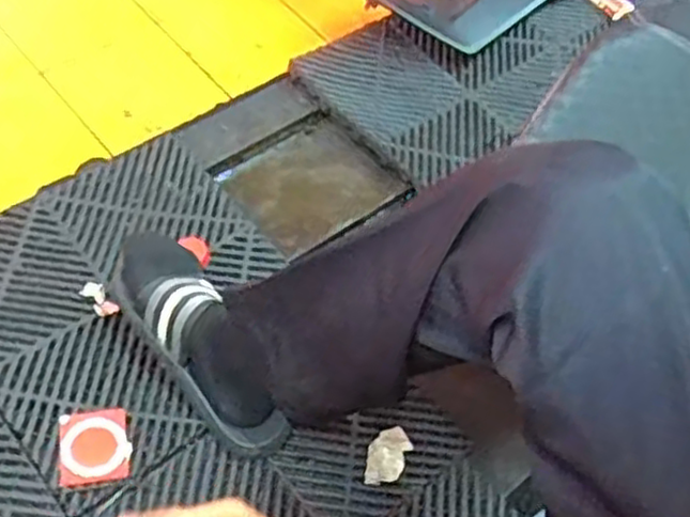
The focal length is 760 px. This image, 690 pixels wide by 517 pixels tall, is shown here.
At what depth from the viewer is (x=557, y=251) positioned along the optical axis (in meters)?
0.428

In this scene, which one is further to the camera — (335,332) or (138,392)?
(138,392)

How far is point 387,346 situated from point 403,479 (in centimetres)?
27.4

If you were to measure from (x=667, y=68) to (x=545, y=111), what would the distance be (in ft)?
0.376

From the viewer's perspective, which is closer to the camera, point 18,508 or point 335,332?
point 335,332

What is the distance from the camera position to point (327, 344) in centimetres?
66.9

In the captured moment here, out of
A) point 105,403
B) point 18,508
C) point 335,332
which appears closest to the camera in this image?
point 335,332

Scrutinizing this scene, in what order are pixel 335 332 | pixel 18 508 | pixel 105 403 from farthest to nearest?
pixel 105 403, pixel 18 508, pixel 335 332

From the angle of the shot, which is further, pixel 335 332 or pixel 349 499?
pixel 349 499

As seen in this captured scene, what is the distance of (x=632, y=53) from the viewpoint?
700mm

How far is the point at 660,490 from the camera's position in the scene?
0.429 meters

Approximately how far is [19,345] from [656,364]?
28.61 inches

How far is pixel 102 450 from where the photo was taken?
815mm

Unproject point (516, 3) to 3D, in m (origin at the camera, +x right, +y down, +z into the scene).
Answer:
(0.280, -0.413, 1.305)

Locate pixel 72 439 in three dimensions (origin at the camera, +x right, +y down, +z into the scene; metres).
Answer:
(-0.300, 0.201, 0.821)

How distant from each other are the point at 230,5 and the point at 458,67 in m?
0.380

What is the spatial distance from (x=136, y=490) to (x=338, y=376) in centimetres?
28.7

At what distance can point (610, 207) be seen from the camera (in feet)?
1.424

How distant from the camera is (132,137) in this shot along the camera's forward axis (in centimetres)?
111.2

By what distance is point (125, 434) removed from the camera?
83.9cm

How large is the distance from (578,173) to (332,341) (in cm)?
28.8

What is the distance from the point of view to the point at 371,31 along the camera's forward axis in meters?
1.266

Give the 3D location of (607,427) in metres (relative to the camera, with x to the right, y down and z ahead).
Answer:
(0.149, 0.097, 0.431)
